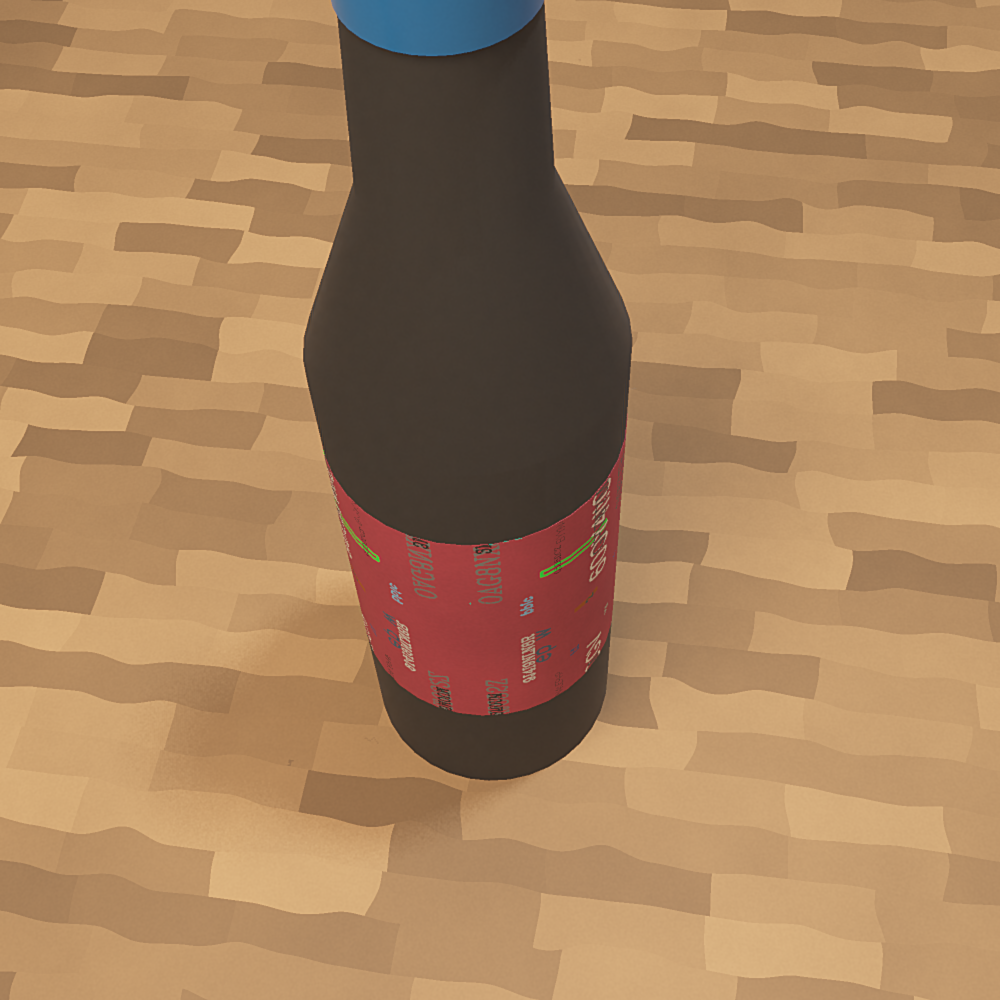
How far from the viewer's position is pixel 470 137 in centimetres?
19.6

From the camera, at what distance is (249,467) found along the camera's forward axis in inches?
16.14

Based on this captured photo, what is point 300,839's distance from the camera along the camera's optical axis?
1.142 ft

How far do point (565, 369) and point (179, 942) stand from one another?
0.606 ft

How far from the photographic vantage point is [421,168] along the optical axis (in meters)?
0.201

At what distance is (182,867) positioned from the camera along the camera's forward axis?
0.345m

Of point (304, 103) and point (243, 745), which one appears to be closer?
point (243, 745)

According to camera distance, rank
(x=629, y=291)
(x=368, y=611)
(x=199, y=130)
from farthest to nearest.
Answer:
(x=199, y=130), (x=629, y=291), (x=368, y=611)

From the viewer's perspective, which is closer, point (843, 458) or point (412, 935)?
point (412, 935)

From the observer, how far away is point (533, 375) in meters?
0.230

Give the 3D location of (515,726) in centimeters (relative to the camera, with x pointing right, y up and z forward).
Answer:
(0.4, -5.3, 32.9)

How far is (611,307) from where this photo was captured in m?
0.244

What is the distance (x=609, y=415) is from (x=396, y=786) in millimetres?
145

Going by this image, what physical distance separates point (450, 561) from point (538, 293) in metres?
0.062

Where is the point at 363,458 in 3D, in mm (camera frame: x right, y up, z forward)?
(-24, 7, 246)

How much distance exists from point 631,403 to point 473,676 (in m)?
0.139

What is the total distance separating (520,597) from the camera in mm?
277

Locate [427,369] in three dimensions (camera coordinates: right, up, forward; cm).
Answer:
(-1.2, 2.1, 22.7)

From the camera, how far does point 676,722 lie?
1.188ft

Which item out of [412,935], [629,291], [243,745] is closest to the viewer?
[412,935]

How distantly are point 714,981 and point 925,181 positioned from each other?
27.2cm

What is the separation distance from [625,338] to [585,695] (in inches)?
4.58
